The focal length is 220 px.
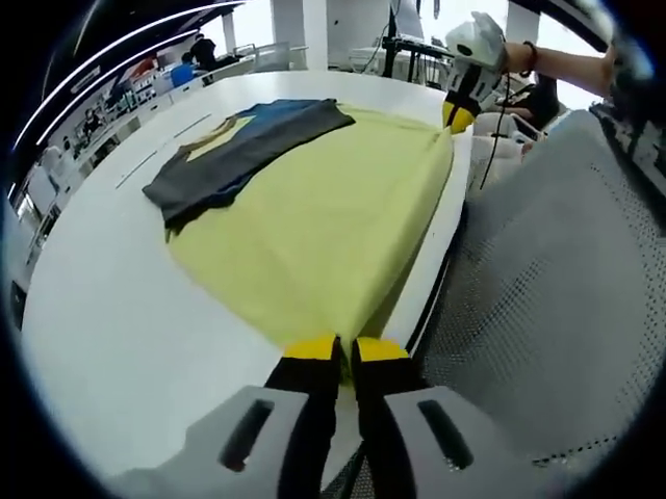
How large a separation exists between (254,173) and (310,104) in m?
0.207

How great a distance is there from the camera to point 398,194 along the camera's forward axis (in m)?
0.200

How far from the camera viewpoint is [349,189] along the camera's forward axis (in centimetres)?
20.7

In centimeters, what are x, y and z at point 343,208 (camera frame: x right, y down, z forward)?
(0.1, -3.1, 19.2)

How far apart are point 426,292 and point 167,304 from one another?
21.1 centimetres

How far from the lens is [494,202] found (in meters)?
0.160

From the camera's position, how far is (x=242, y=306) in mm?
140

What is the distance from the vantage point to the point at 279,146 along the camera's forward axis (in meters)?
0.258

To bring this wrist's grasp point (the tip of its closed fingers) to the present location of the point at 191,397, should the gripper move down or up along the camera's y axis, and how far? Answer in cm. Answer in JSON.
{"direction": "down", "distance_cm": 5.8}

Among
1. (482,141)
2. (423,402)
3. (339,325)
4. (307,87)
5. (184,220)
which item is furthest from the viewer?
(482,141)

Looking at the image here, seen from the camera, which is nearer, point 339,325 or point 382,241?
point 339,325

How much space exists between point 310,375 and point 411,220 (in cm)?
14.4

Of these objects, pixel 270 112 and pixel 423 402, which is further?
pixel 270 112

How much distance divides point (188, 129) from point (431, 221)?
52.8 cm

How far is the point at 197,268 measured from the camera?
158mm

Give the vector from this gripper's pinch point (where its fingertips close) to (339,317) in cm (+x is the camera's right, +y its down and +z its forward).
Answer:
(0.1, -0.5, 0.6)

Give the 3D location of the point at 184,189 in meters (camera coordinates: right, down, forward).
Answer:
(-0.194, -0.066, 0.213)

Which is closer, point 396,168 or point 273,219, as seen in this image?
point 273,219

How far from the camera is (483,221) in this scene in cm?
16.2

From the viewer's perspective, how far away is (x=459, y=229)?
0.602 ft

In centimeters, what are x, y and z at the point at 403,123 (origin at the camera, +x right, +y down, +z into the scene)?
(9.5, -19.0, 30.0)

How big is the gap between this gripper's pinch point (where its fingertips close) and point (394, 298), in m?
0.046

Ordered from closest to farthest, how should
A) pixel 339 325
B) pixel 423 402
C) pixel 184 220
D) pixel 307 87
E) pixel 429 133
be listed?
pixel 423 402 < pixel 339 325 < pixel 184 220 < pixel 429 133 < pixel 307 87

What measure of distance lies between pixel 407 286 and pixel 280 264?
93mm

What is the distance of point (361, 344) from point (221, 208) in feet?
0.600

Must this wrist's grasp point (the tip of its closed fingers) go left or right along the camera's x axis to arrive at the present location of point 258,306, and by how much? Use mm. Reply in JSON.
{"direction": "left", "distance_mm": 56}

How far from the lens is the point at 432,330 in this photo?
133mm
